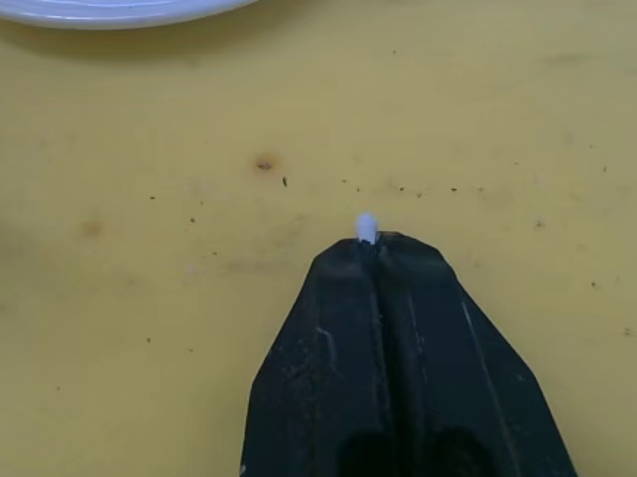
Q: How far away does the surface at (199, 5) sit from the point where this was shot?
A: 14.0 centimetres, roughly.
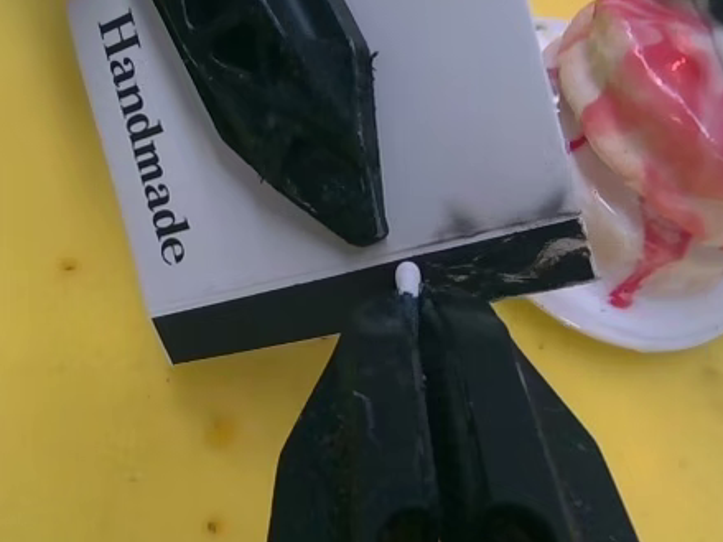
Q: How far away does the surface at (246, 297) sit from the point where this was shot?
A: 11.6 centimetres, roughly.
